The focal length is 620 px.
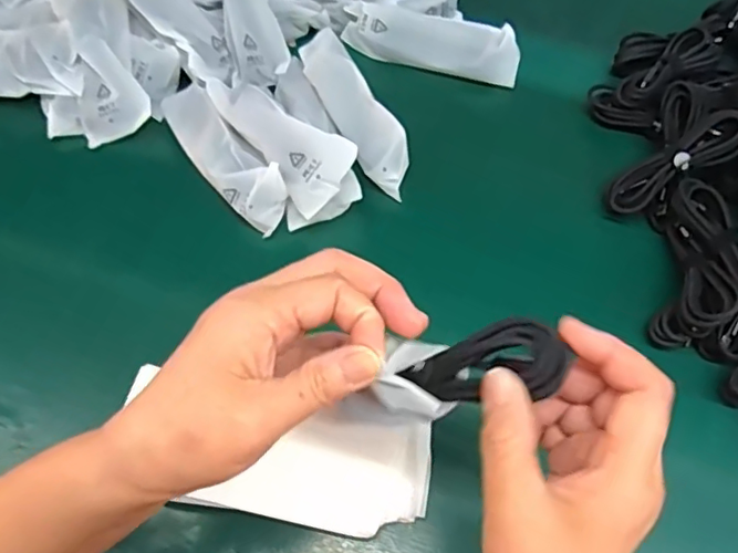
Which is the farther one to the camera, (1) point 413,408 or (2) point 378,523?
(2) point 378,523

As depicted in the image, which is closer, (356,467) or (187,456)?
(187,456)

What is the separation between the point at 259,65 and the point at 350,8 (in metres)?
0.094

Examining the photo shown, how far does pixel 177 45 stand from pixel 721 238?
441mm

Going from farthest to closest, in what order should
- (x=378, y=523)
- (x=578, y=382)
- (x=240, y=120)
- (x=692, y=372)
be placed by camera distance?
(x=240, y=120), (x=692, y=372), (x=378, y=523), (x=578, y=382)

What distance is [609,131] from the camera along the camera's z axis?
52.6 cm

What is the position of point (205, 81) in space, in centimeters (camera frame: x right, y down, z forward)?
(-12.8, -15.4, 52.0)

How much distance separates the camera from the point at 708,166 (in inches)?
18.38

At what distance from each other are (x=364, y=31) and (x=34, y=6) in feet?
0.867

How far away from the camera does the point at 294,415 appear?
9.45 inches

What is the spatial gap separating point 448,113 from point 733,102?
0.761 feet

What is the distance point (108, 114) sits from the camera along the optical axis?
51.4 centimetres

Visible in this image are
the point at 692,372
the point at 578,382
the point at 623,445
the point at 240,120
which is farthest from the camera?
the point at 240,120

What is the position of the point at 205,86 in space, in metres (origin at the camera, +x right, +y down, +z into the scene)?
(-0.128, -0.149, 0.519)

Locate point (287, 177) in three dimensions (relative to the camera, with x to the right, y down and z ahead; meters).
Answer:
(-0.058, -0.070, 0.462)

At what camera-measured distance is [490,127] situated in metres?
0.526

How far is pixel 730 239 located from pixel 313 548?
349mm

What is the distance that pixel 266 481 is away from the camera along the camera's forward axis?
0.386 metres

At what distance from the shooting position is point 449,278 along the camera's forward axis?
0.510 m

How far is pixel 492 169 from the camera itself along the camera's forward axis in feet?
1.700

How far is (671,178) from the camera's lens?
1.521ft

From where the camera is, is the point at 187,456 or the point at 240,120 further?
the point at 240,120

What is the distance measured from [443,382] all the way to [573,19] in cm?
47.7
